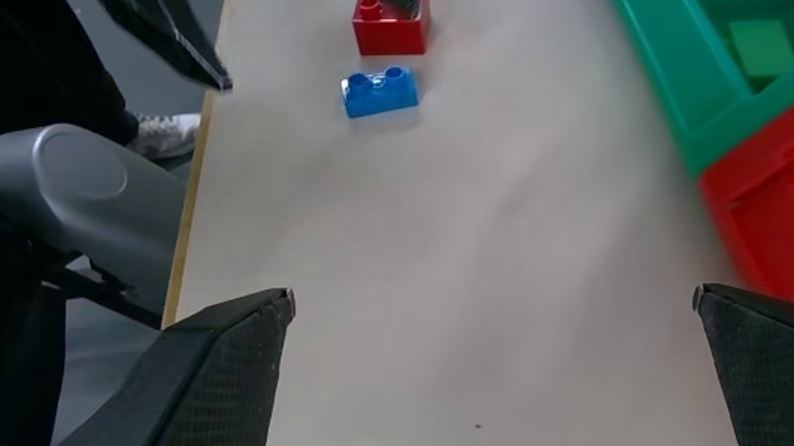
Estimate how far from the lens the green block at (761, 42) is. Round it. 9 in
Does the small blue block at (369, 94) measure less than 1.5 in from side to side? yes
